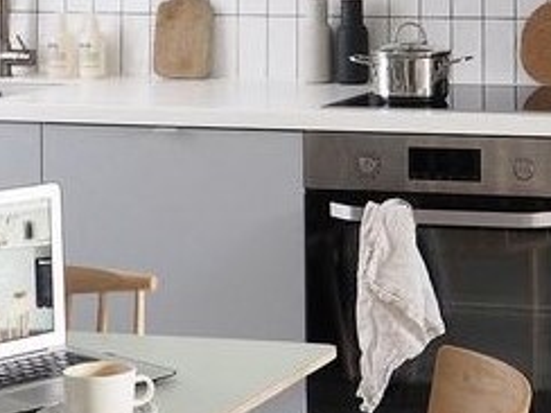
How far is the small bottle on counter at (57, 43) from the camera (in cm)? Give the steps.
Edge pixels: (61, 15), (60, 78)
True size ≈ 15.4 cm
Apparent size = √((61 − 60)² + (78 − 15)²) = 63 px
Focal length ≈ 1830 px
Distance from the camera = focal length × true size ÷ apparent size = 1830 × 15.4 ÷ 63 = 447.3 cm
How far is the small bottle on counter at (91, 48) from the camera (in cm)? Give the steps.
Edge pixels: (92, 16), (92, 79)
True size ≈ 15.2 cm
Apparent size = 79 − 16 = 63 px
Distance from the camera = focal length × true size ÷ apparent size = 1830 × 15.2 ÷ 63 = 441.5 cm
